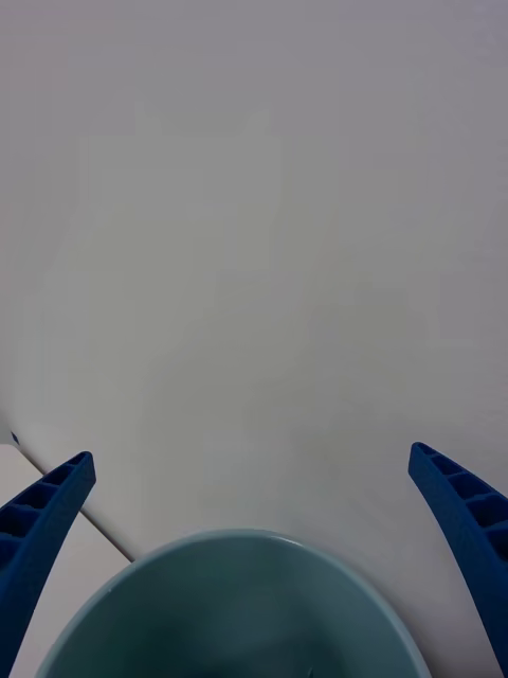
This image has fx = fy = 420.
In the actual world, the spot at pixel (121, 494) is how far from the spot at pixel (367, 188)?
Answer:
0.385m.
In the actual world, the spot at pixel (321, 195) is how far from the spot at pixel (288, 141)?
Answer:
0.027m.
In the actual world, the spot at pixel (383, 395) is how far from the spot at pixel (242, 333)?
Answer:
0.082m.
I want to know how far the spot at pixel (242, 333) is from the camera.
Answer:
0.225m.
